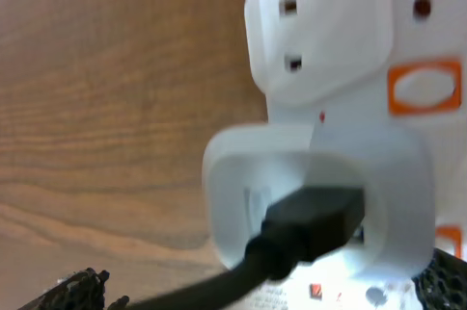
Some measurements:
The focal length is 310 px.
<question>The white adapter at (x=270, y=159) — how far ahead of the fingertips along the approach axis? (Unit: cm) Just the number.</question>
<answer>0.7</answer>
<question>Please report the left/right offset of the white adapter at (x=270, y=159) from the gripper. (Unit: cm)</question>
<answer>0.7 to the right</answer>
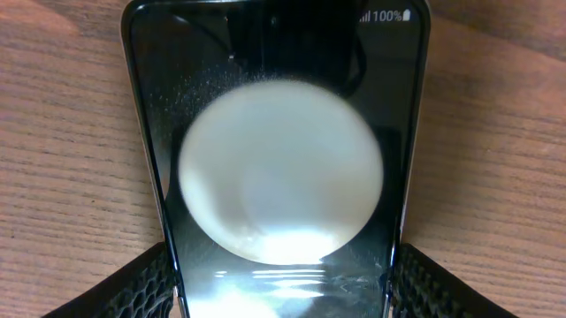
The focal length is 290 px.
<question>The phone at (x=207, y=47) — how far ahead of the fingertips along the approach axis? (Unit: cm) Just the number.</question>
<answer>0.6</answer>
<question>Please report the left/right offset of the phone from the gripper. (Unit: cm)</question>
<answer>1.9 to the left</answer>
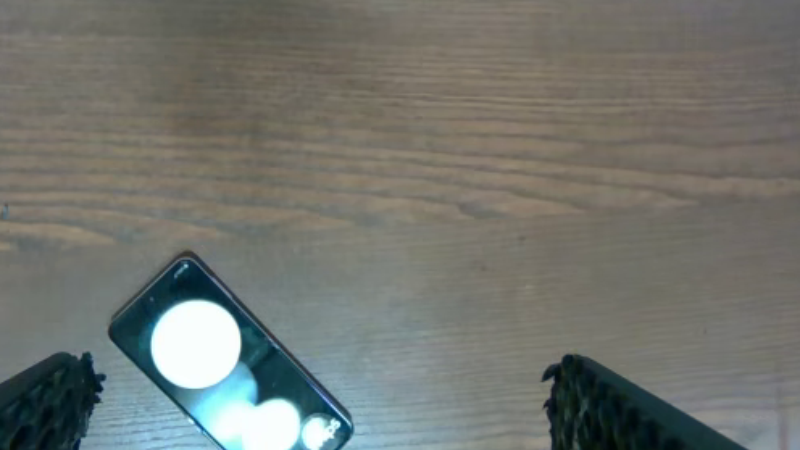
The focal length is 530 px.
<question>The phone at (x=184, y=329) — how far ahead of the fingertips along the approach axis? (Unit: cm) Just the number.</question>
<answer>19.3</answer>
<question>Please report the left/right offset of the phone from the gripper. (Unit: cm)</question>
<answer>8.8 to the left</answer>
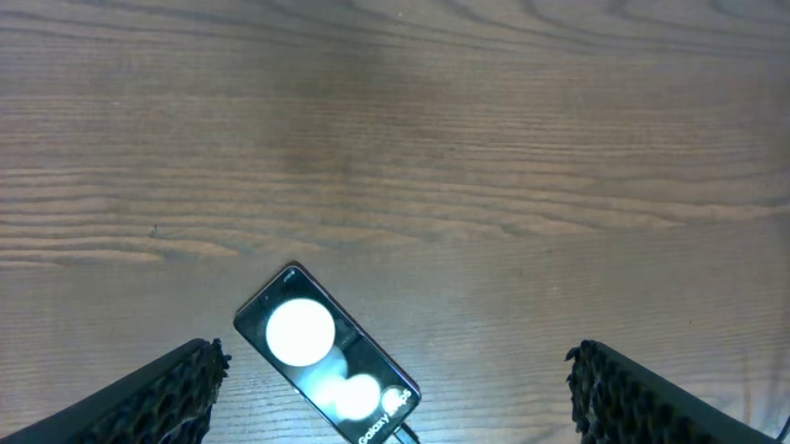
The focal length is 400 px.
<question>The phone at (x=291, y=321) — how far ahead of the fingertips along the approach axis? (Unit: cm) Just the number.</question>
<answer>19.3</answer>
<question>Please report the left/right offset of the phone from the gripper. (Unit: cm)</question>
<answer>8.8 to the left</answer>
